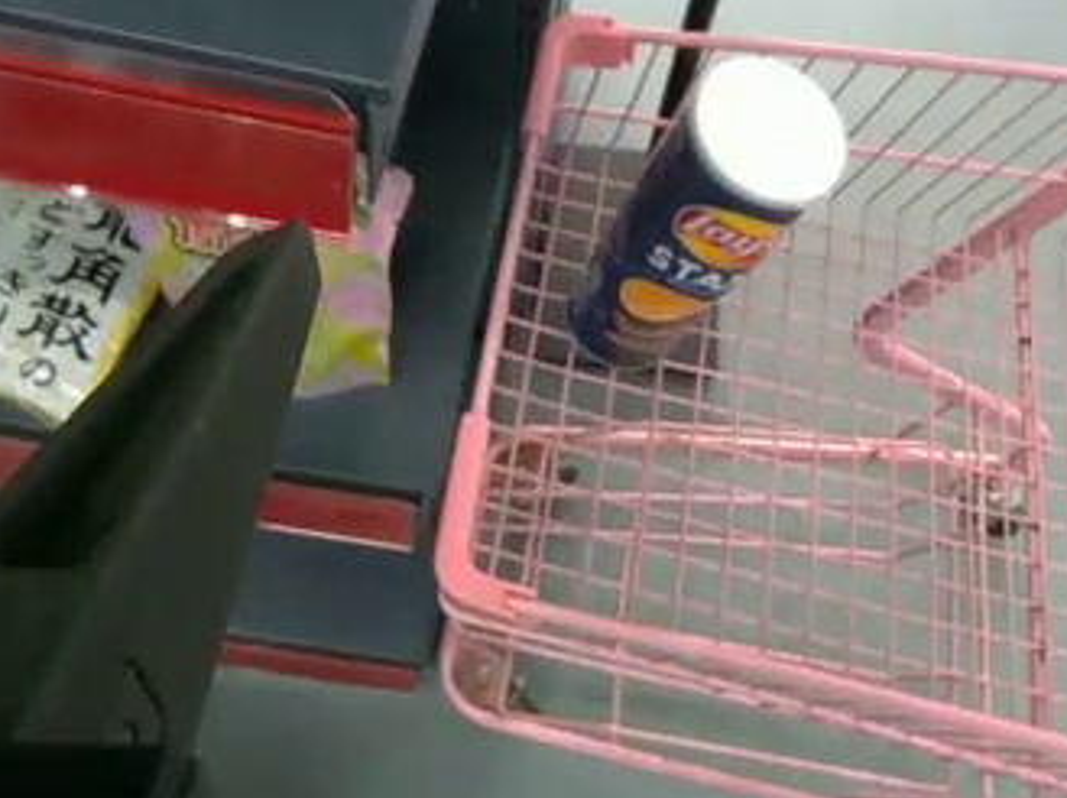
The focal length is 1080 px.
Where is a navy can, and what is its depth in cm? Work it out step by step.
Position in the image: (747, 163)
Edge pixels: (640, 178), (763, 257)
Size in pixels = √((763 - 640)² + (257 - 178)²) = 146 px
Actual size ≈ 6.4 cm
Depth = focal length × actual size / size in pixels = 1080 × 6.4 / 146 = 47.3 cm
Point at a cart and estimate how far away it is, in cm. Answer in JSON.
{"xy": [841, 585], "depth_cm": 119.9}
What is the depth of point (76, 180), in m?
0.293
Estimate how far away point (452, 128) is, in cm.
75.4
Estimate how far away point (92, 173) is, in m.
0.291
